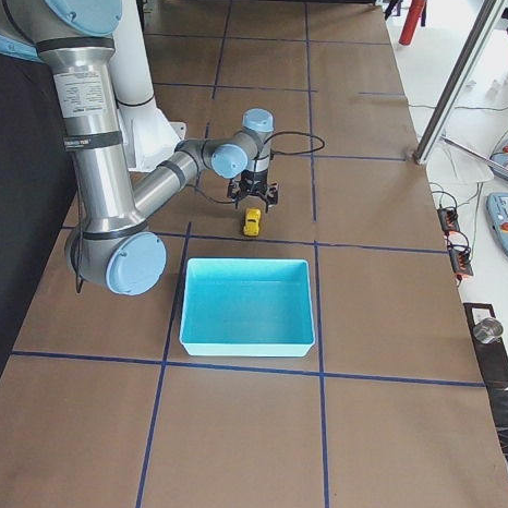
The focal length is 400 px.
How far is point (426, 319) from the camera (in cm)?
109.4
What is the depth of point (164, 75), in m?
1.76
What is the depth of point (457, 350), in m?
1.04
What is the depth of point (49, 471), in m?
0.89
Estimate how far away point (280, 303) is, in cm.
111.4
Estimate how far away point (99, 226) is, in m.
0.68
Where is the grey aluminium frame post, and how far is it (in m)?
(487, 13), 1.026 m
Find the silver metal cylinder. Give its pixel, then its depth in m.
(490, 329), 1.091 m
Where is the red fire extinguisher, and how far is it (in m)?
(415, 12), 1.956 m
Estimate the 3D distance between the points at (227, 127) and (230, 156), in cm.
69.7
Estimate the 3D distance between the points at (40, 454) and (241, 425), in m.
0.46
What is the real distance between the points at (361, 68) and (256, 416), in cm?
155.1
